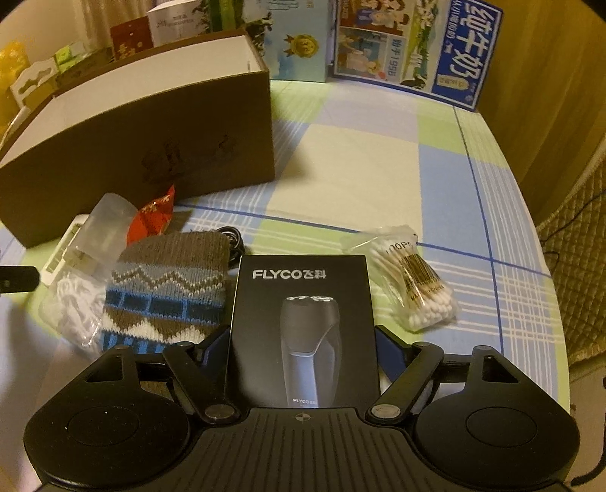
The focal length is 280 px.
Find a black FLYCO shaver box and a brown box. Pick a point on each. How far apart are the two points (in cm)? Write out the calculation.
Black FLYCO shaver box: at (302, 347), depth ~ 12.5 cm
Brown box: at (181, 113), depth ~ 18.8 cm
Difference in the image plane ~ 18.3 cm
Depth difference = 18.8 - 12.5 = 6.3 cm
Total distance = sqrt(difference in the image plane**2 + depth difference**2) = sqrt(18.3**2 + 6.3**2) = 19.4 cm
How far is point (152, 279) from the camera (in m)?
0.161
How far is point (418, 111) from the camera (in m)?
0.384
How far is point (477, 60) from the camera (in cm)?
32.1
